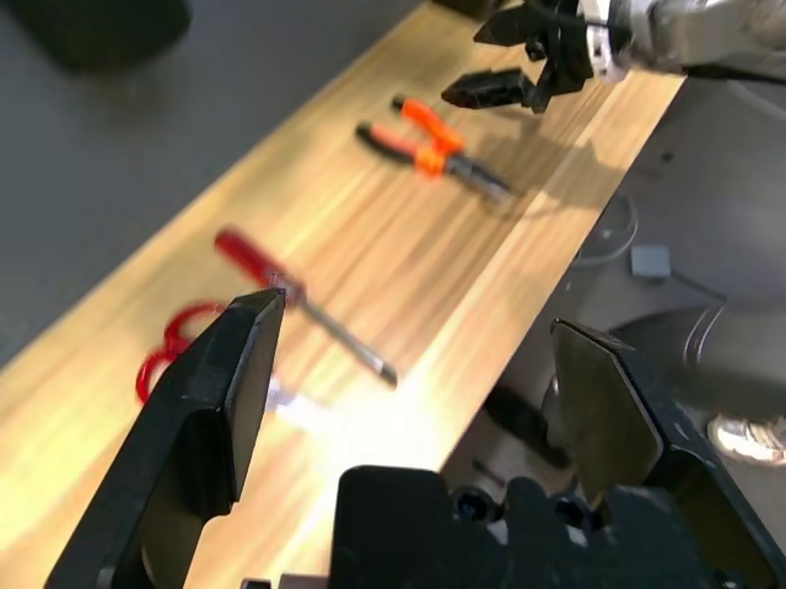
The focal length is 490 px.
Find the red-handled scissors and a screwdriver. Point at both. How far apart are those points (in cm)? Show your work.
Red-handled scissors: pixel (178, 338), depth: about 34.7 cm
Screwdriver: pixel (260, 266), depth: about 37.1 cm
Difference across the image: about 7.4 cm
Depth difference = 37.1 - 34.7 = 2.4 cm
Total distance = sqrt(difference across the image^2 + depth difference^2) = sqrt(7.4^2 + 2.4^2) = 7.8 cm
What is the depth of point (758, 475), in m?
1.02
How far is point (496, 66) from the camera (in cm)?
47.1
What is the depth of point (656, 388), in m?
0.09
